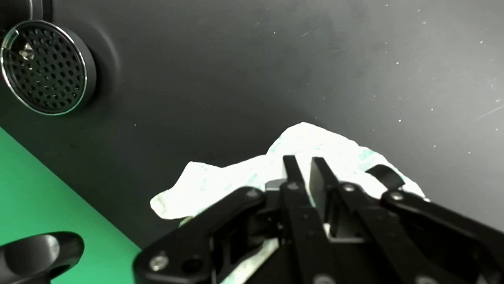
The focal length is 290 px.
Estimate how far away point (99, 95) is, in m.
0.321
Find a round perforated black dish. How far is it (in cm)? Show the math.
Position in the image: (47, 71)
Edges: (8, 87), (85, 44)
Span in the image = sqrt((85 - 8)^2 + (87 - 44)^2) = 88 px
Physical span: about 9.2 cm
Depth = focal length * physical span / span in the image = 290 * 9.2 / 88 = 30.3 cm
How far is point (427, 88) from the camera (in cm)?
28.0
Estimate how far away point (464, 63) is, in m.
0.270
